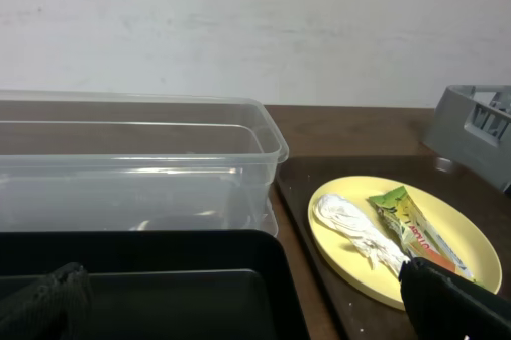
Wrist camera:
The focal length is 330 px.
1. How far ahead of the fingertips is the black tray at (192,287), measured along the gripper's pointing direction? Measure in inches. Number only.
5.0
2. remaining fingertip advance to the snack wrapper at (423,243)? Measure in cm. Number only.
19.1
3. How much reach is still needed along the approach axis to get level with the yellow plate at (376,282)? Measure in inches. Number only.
5.7
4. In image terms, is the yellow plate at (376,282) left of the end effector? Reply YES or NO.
NO
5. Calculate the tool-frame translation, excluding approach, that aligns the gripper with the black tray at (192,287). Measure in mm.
left 42 and down 141
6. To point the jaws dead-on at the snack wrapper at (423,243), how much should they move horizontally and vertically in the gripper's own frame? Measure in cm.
right 18.4 and down 14.9
